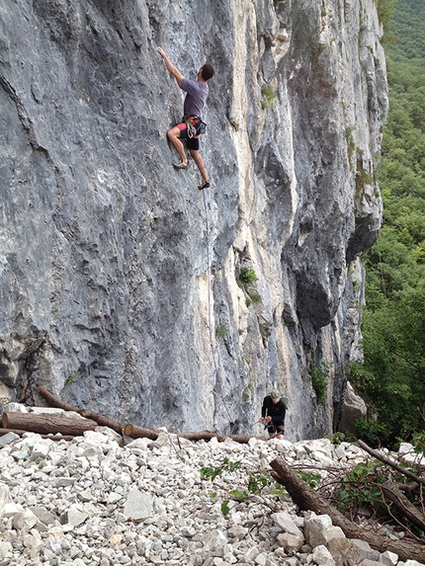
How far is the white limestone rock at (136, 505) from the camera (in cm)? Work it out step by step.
Edge pixels: (137, 489), (137, 521)
Physical span ~ 23.4 cm
Span in pixels = 521 - 489 = 32 px
Focal length ~ 570 px
Depth = focal length * physical span / span in pixels = 570 * 23.4 / 32 = 416.8 cm
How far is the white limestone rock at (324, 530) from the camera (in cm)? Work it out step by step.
Edge pixels: (304, 534), (344, 534)
Physical span ~ 26.2 cm
Span in pixels = 344 - 304 = 40 px
Depth = focal length * physical span / span in pixels = 570 * 26.2 / 40 = 373.4 cm
